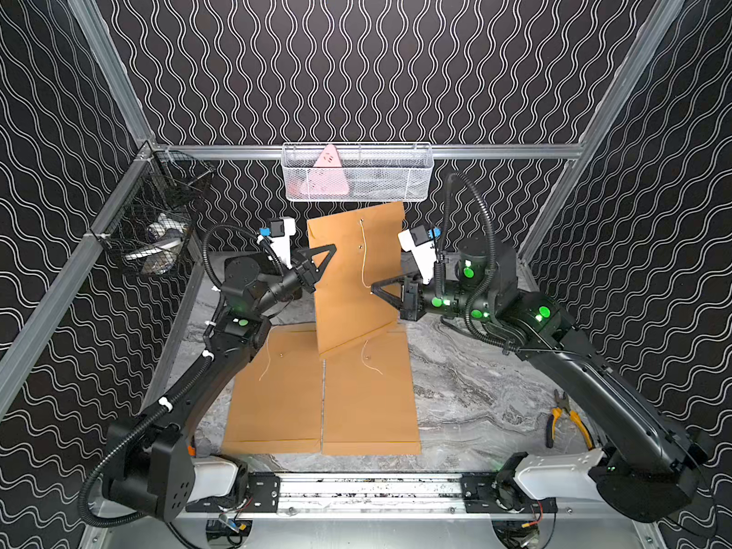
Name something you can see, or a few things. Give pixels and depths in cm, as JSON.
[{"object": "black wire mesh basket", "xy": [148, 230], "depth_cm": 85.2}, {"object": "white object in black basket", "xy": [165, 235], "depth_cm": 88.4}, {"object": "pink triangular board", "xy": [327, 177], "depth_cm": 88.0}, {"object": "white wire mesh basket", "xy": [407, 172], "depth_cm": 86.3}]
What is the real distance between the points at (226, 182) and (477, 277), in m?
0.874
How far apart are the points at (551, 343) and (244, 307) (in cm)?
45.5
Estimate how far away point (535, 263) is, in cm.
121.5
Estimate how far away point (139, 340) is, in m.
0.915
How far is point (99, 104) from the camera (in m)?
0.767
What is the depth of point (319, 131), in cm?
93.6
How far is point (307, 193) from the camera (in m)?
0.916
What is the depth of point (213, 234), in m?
1.211
